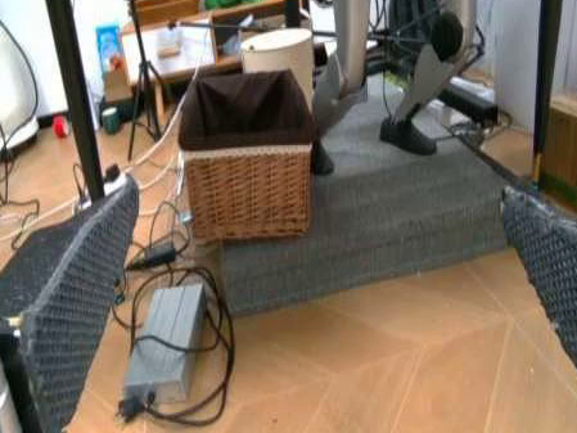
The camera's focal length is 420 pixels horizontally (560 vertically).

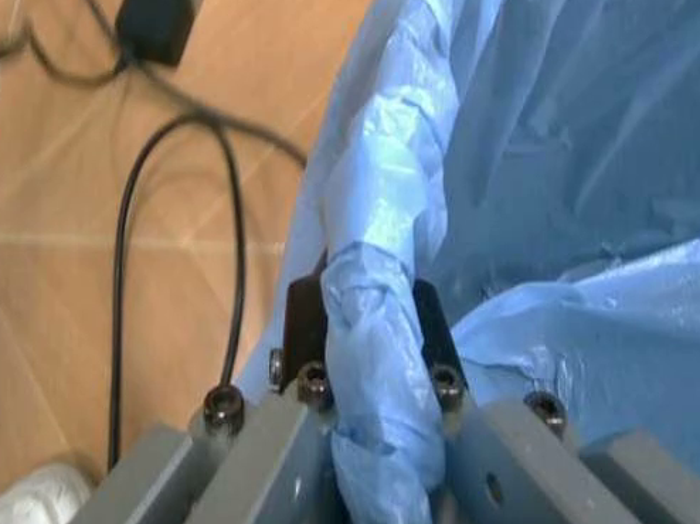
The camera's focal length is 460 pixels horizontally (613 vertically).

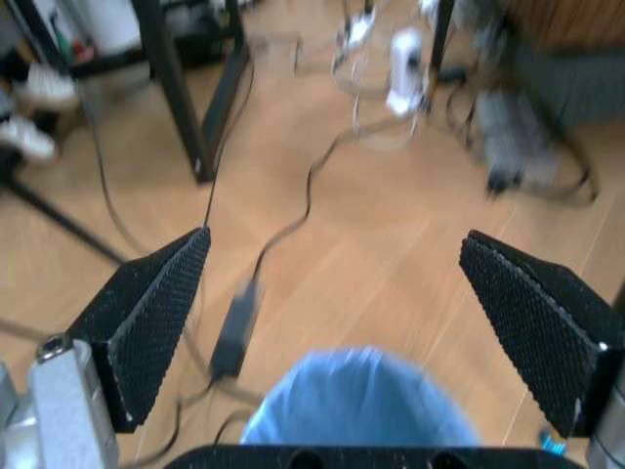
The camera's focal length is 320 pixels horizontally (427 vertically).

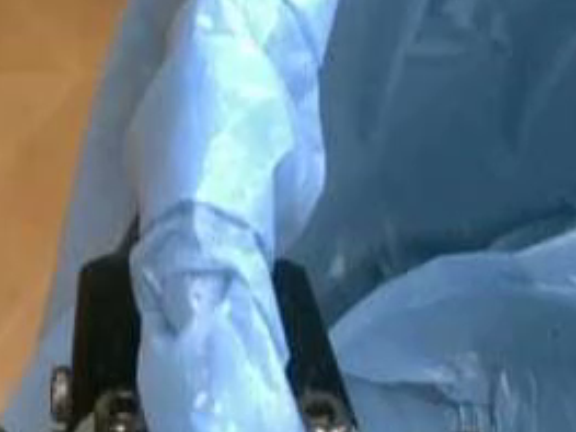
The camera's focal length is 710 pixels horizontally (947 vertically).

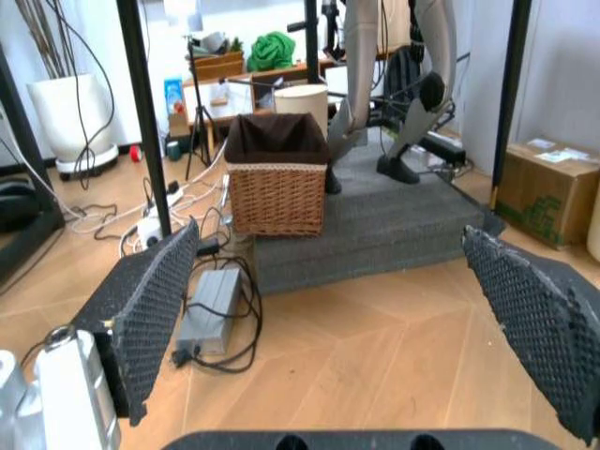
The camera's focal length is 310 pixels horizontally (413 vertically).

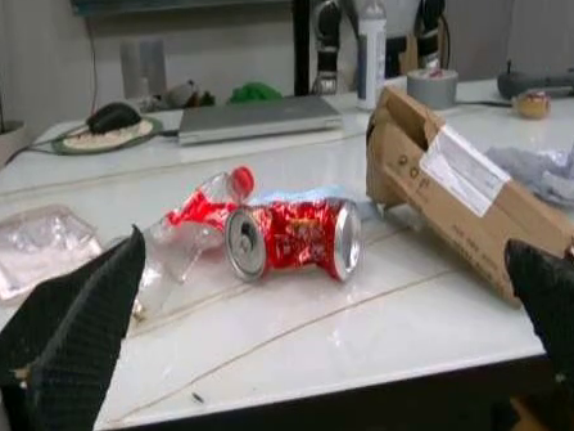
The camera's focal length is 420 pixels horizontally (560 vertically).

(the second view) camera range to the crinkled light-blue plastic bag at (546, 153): 21.2 centimetres
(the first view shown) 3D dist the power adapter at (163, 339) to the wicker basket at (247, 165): 35.8 centimetres
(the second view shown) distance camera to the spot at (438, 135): 11.4 centimetres
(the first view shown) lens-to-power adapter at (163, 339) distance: 94.9 centimetres
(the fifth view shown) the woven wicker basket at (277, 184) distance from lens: 93.4 centimetres
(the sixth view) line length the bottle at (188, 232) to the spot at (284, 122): 39.5 centimetres
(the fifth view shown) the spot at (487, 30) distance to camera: 142.2 centimetres
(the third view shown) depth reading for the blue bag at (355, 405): 34.7 centimetres
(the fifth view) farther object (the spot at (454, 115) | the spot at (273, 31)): The spot at (273, 31)
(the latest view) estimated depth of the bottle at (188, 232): 41.9 centimetres
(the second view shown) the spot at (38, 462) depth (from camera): 31.1 centimetres
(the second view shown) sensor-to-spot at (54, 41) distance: 40.7 centimetres
